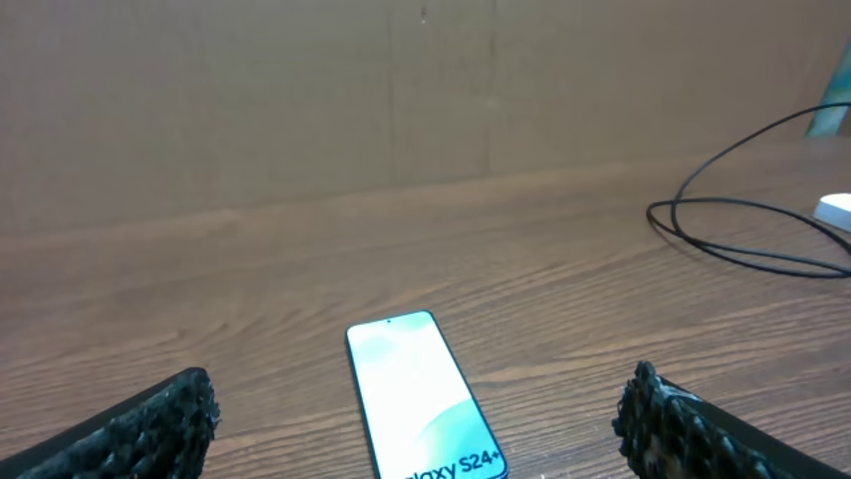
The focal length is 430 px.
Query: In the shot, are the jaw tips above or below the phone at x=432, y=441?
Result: above
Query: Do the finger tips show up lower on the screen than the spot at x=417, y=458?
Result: no
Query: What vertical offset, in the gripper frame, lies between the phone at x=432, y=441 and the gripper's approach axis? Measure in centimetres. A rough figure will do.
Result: 16 down
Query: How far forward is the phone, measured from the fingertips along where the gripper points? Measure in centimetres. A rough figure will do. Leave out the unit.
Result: 11
